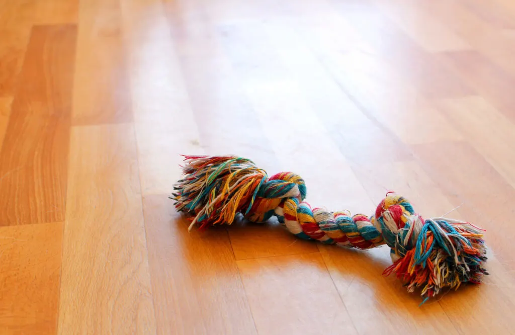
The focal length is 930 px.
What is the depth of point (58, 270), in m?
0.559
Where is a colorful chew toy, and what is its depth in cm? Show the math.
Pixel: (389, 225)
Edge pixels: (183, 179), (481, 264)
Span in the image = sqrt((481 - 183)^2 + (264 - 179)^2) = 310 px
True span: about 19.0 cm
Distance = focal length * true span / span in the image = 930 * 19.0 / 310 = 57.0 cm
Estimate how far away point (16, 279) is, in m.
0.552
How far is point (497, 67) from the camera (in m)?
0.799
